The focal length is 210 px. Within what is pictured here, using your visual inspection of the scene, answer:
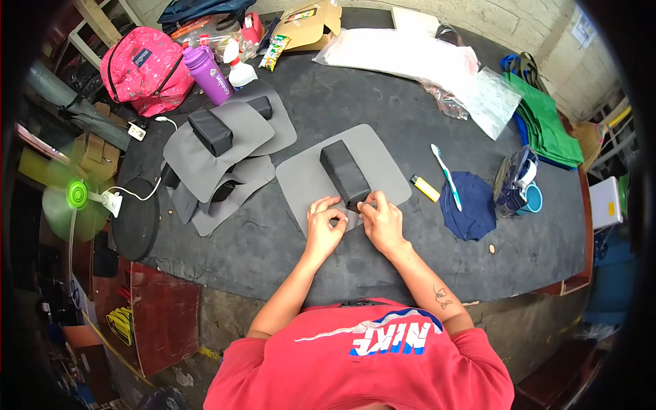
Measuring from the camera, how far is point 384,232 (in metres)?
0.37

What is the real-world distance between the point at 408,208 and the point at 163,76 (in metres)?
0.86

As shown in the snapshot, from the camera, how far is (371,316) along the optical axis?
0.26 metres

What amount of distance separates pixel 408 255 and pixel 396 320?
15.9 centimetres

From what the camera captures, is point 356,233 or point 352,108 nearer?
point 356,233

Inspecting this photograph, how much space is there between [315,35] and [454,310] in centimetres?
79.7

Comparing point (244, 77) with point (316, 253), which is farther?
point (244, 77)

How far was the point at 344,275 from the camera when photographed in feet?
1.42

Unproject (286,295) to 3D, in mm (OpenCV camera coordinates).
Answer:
(-70, 170, 362)

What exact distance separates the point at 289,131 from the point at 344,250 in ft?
1.07

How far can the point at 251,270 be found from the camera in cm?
44.9

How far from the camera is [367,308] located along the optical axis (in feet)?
0.89

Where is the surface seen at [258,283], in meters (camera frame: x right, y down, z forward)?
(-0.148, 0.181, 0.441)

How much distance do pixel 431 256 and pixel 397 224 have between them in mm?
144

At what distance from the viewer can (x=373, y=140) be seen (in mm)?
497

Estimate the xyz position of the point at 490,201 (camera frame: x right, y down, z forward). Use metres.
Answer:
(0.438, -0.006, 0.425)

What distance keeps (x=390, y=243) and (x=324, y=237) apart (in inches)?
4.91

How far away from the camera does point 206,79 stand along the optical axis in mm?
456

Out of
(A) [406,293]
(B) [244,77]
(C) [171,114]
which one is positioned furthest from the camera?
(C) [171,114]

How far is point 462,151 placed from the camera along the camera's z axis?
1.566ft

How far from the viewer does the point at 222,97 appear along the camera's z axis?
1.801 ft

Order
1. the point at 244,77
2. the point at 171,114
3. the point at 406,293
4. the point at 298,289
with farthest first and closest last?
the point at 171,114 > the point at 244,77 > the point at 406,293 > the point at 298,289

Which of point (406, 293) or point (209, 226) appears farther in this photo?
point (209, 226)
